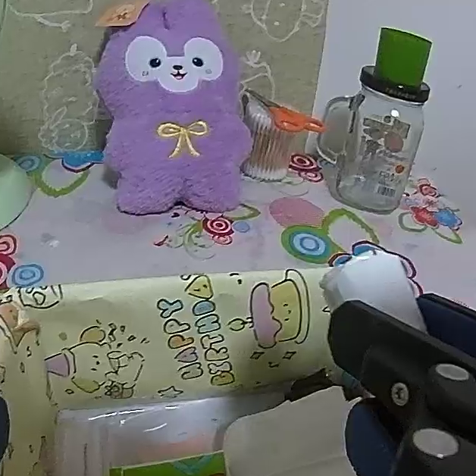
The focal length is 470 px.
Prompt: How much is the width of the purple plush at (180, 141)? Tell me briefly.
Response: Just about 120 millimetres.

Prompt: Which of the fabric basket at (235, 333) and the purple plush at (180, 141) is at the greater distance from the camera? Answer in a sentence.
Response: The farther one is the purple plush.

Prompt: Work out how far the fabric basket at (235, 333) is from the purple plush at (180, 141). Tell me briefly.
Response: ~225 millimetres

